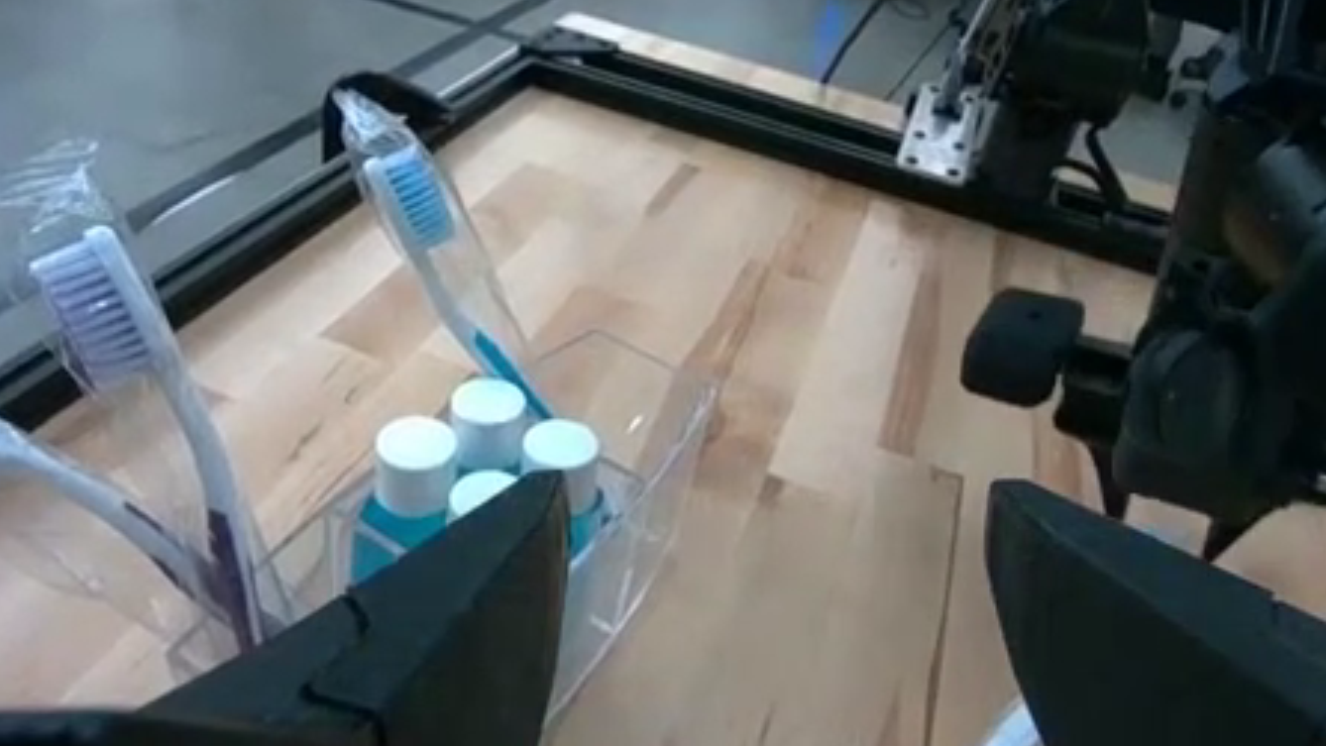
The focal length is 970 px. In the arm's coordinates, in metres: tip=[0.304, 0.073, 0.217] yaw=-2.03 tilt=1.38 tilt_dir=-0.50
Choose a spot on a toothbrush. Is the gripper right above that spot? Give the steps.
Toothbrush: pixel (120, 334)
Going straight down, the gripper lands: below the image
Offset right in the image ≈ -0.116 m
Offset up in the image ≈ 0.077 m
Image right, in the arm's axes = (cos(yaw), sin(yaw)) = (cos(-2.03), sin(-2.03)) = (-0.443, -0.896)
Image up, in the arm's axes = (-sin(yaw), cos(yaw)) = (0.896, -0.443)
Move = offset right · image right + offset up · image up = -0.116 · (-0.443, -0.896) + 0.077 · (0.896, -0.443) = (0.120, 0.070) m
New position = tip + move = (0.304, 0.073) + (0.120, 0.070) = (0.424, 0.143) m
Length of the move = √(0.120² + 0.070²) = 0.139 m
Lined up (within 0.02 m)? 0.139 ≥ 0.02, so no
